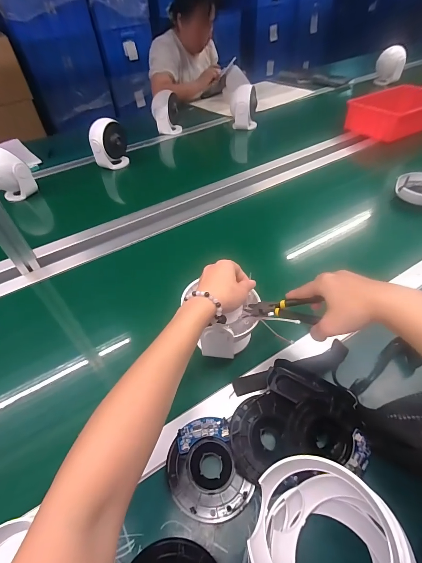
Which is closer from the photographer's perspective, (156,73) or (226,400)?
(226,400)

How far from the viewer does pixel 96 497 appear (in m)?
0.17

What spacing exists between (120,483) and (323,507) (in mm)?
241

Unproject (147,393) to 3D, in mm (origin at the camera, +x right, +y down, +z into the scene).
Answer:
(-53, 94, 226)

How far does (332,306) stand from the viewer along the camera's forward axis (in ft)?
0.96

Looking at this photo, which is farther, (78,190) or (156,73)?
(156,73)

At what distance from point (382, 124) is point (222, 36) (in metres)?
1.99

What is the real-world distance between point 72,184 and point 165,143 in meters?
0.42

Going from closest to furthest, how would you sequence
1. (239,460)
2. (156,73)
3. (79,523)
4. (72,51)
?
(79,523) < (239,460) < (156,73) < (72,51)

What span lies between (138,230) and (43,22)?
193.6 centimetres

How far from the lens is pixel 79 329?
833mm

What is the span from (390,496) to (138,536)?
0.28 metres

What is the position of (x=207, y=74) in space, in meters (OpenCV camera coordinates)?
(-0.018, -0.924, 1.340)

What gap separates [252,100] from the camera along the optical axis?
1.07 m

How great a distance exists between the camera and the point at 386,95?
1058 millimetres

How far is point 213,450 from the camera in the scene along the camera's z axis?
13.05 inches

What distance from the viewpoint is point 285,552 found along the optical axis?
0.831 ft

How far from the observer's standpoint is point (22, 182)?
0.80 m

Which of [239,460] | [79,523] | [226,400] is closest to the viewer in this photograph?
[79,523]

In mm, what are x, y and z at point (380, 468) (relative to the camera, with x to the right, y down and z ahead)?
(199, 220, 323)

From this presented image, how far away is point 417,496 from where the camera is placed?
29.5 cm

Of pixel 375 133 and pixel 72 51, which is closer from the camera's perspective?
pixel 375 133

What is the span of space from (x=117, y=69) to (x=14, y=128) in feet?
2.90
